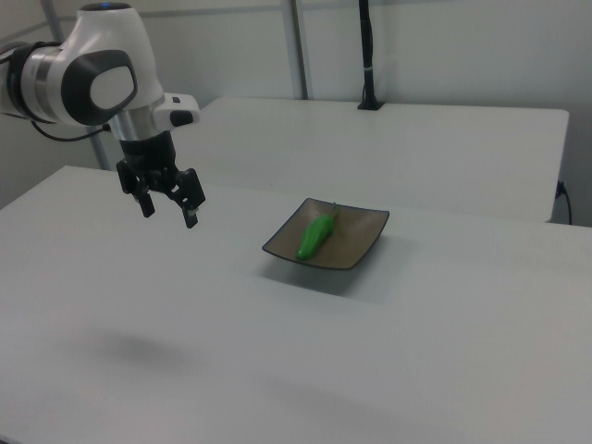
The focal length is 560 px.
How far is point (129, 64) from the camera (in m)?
0.727
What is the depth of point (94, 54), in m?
0.692
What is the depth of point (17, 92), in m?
0.706
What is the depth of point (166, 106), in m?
0.800
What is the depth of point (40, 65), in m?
0.687
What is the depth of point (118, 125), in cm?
79.4
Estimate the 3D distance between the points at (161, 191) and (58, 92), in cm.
25.1
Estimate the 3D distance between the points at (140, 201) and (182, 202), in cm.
9.7
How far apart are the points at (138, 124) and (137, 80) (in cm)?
6.4
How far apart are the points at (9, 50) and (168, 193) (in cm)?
28.8
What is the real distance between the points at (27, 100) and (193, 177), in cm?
25.2
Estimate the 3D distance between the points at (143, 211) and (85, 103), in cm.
28.8
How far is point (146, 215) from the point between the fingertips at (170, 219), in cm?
4.5
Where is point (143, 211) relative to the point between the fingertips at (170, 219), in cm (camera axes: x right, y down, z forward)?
-4.6, -1.4, 0.5
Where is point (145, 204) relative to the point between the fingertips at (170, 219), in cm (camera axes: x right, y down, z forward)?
-4.3, -2.5, 0.4
